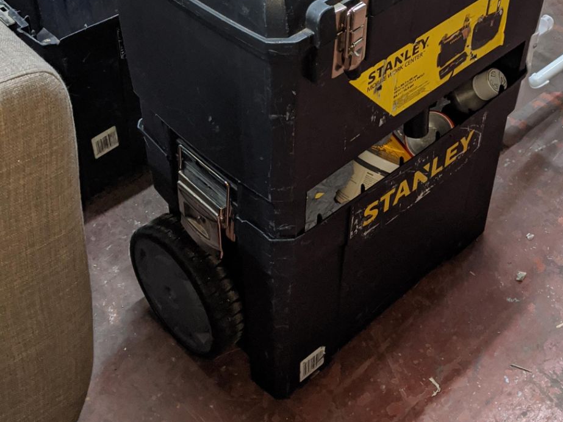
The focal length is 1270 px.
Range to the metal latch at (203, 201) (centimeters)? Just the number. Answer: 130.3
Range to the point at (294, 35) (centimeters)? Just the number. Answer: 111.2
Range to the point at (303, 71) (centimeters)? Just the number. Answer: 112.8
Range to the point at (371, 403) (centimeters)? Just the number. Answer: 140.5
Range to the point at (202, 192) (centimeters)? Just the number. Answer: 130.4
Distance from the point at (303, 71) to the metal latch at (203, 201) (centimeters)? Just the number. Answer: 24.7
